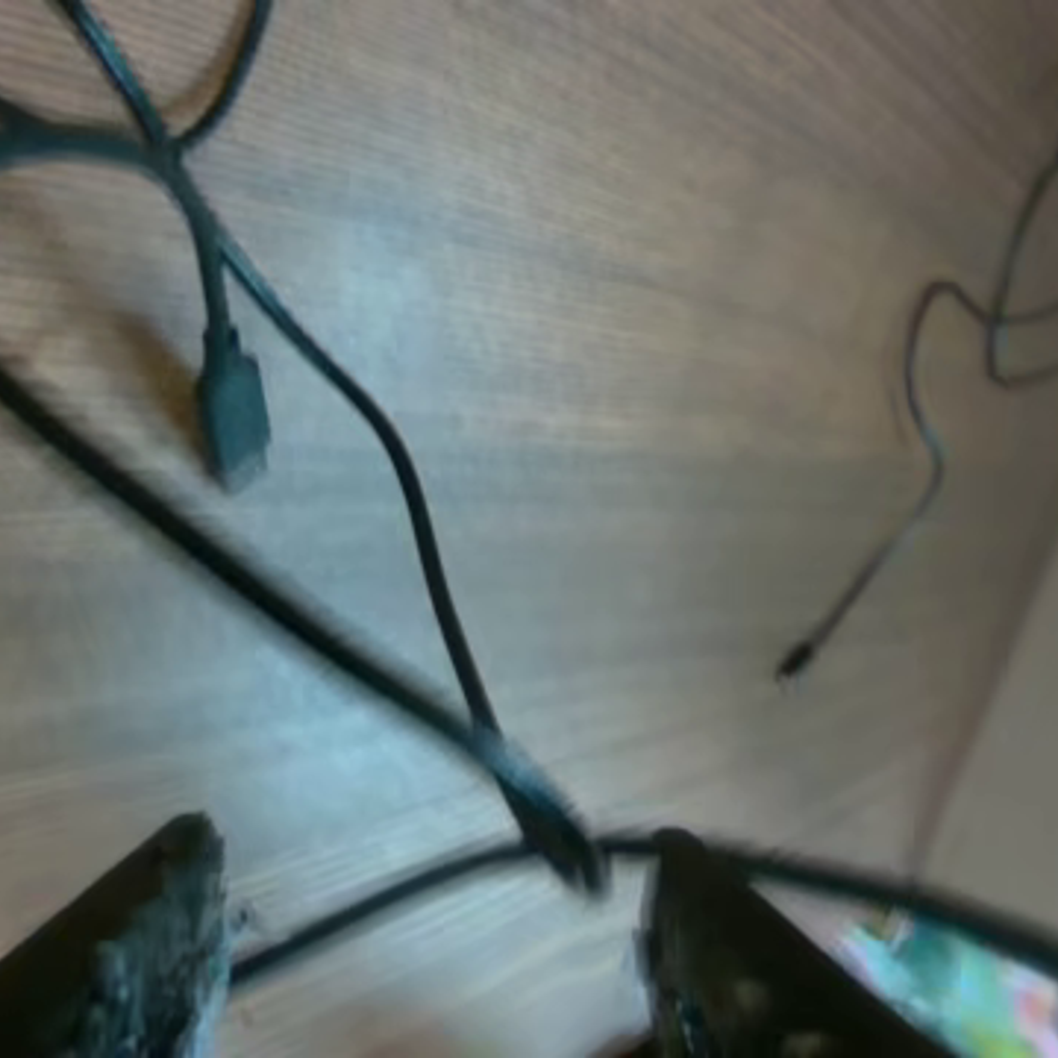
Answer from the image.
> Estimate the camera's range to the small plug at (230,398). Use metres. No need to be exact. Reply in plain English.
The estimated depth of the small plug at (230,398) from the camera is 0.21 m.
> Is the breadth of the small plug at (230,398) smaller than 0.033 m? Reply YES or NO.
YES
> Measure longest side of the small plug at (230,398). Use metres. No need to be exact. Reply in plain English.
Measured along its longest side, the small plug at (230,398) is about 0.03 m.
